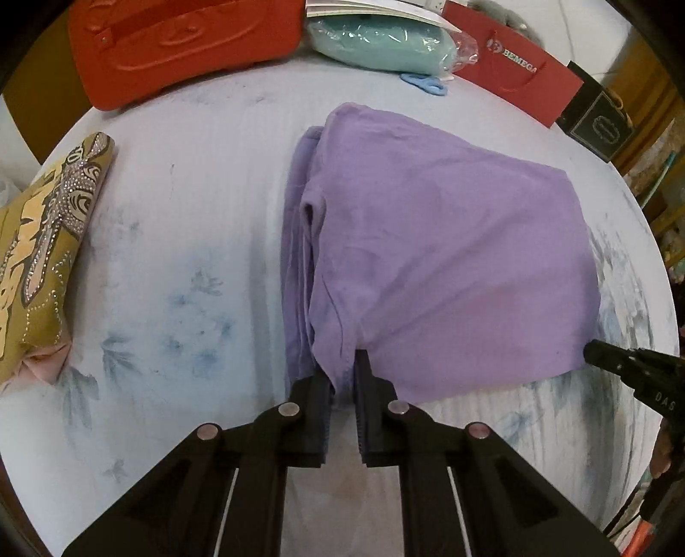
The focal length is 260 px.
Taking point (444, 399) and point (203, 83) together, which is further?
point (203, 83)

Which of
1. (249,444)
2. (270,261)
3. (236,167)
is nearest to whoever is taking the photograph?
(249,444)

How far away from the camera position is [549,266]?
0.140m

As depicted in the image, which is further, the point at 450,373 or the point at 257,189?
the point at 257,189

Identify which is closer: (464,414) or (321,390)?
(321,390)

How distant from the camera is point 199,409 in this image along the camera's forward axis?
113 mm

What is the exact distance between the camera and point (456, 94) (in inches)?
10.80

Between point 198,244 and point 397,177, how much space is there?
129mm

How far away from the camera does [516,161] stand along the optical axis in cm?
16.1

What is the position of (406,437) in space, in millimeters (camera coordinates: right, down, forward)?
(19, 42, 66)

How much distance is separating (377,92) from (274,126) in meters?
0.138

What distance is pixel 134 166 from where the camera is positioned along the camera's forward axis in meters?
0.163

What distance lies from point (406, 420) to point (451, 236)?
4.16 inches

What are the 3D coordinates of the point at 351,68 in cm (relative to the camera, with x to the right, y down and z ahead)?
(1.6, -29.8, 25.9)

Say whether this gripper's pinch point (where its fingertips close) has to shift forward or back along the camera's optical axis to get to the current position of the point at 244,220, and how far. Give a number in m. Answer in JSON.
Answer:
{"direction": "forward", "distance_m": 0.024}

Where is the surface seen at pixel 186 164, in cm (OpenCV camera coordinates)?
(-12.3, -10.2, 16.7)

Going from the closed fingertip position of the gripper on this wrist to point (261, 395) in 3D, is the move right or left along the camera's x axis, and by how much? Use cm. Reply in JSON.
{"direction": "left", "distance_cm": 3.9}

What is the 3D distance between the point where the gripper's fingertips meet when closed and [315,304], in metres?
0.033

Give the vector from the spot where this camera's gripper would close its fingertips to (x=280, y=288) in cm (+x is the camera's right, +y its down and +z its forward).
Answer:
(-3.2, -3.6, 1.1)

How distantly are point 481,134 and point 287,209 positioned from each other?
0.831ft

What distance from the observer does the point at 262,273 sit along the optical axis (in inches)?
5.64

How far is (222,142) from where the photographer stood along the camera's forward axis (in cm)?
17.9

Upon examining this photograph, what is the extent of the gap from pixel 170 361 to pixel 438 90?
1.342 ft

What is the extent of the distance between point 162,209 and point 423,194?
177 mm

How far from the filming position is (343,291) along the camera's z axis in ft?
0.402

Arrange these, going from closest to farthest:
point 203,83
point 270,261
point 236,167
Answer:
point 270,261
point 236,167
point 203,83

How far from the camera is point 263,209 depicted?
15.8 cm
